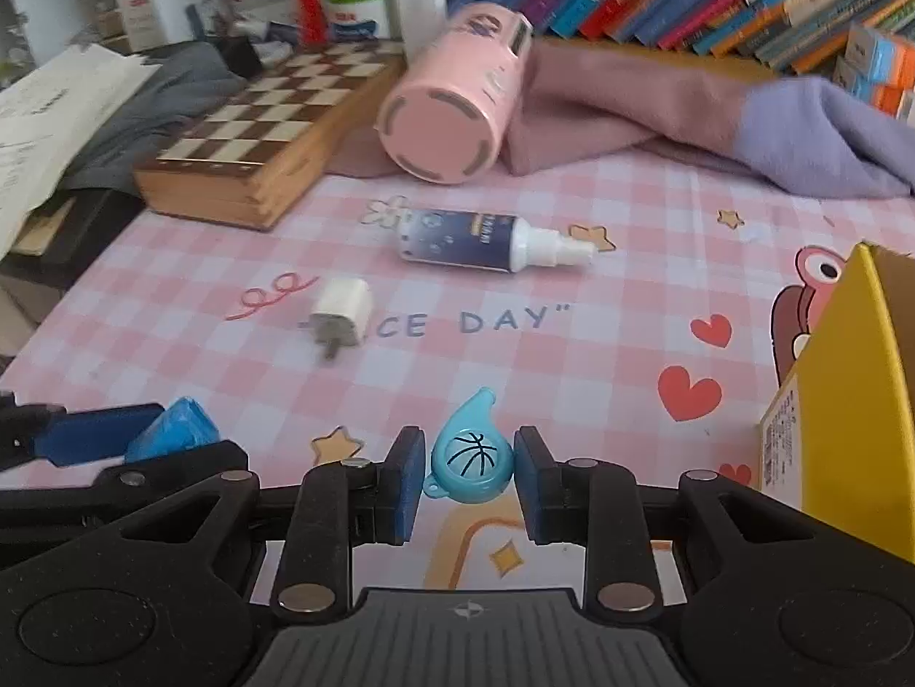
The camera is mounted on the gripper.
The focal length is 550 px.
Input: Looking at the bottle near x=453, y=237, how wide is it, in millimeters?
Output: Approximately 32mm.
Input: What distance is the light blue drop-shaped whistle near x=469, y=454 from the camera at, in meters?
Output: Around 0.13m.
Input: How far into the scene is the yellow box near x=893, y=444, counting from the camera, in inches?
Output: 4in, roughly.
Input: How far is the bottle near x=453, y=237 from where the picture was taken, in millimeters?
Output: Roughly 309mm from the viewpoint.
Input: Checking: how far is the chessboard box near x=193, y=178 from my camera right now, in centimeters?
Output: Roughly 36cm from the viewpoint.
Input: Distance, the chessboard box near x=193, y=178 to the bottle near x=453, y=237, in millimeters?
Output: approx 210mm
